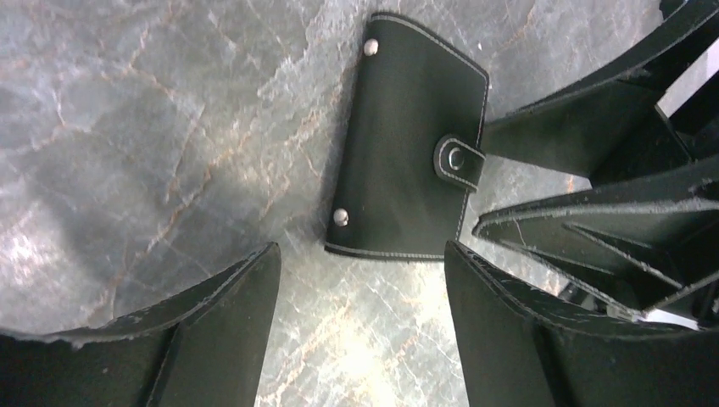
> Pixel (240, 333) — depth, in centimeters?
The camera is 10.1 cm from pixel (240, 333).
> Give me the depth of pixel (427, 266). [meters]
Looks like 0.209 m.
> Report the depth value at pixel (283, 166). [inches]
About 5.9 in.
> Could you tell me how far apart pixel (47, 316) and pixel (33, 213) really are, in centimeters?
The distance is about 3.3 cm.
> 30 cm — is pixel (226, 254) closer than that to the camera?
yes
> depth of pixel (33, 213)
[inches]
Pixel (33, 213) sits about 4.2 in away.
